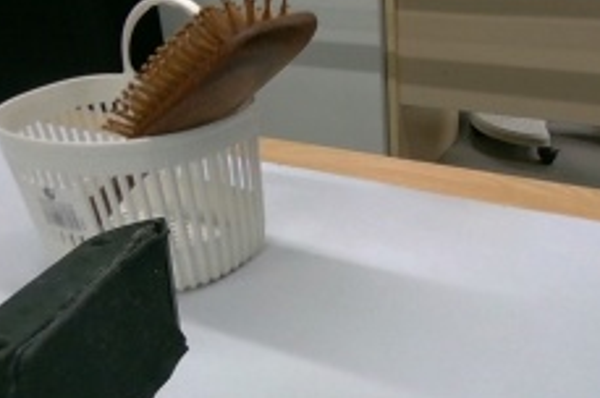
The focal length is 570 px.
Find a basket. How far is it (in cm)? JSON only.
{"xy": [103, 181], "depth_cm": 29.6}
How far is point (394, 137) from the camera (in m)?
1.639
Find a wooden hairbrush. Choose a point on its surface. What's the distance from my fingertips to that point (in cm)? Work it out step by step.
Where the fingertips would meet: at (431, 237), depth: about 11.2 cm
Wooden hairbrush: at (208, 69), depth: about 25.9 cm
Ahead = object depth - fingertip depth = 25.9 - 11.2 = 14.7 cm
Right of the fingertips: about -9.0 cm
Down from the fingertips: about -6.8 cm
Distance = sqrt(ahead^2 + right^2 + down^2) = sqrt(14.7^2 + (-9.0)^2 + (-6.8)^2) = 18.5 cm
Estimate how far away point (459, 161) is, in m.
1.998
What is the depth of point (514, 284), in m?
0.338
